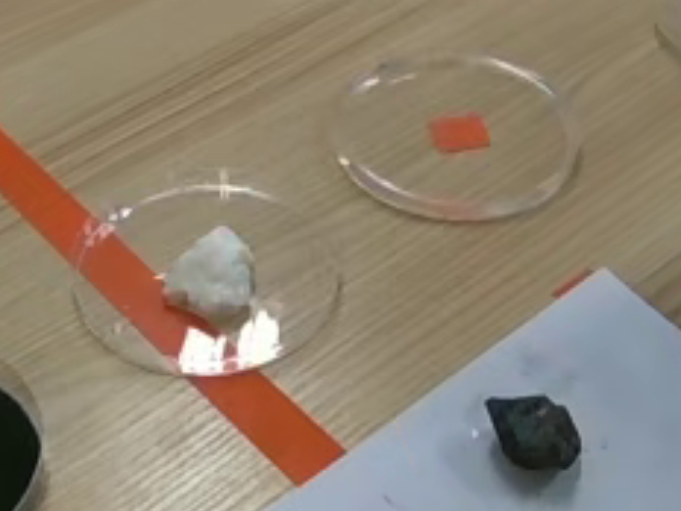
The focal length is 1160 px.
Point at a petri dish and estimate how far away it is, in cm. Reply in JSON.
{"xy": [444, 136], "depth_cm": 43.7}
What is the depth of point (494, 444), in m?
0.345
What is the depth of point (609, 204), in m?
0.410
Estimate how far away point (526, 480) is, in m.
0.336
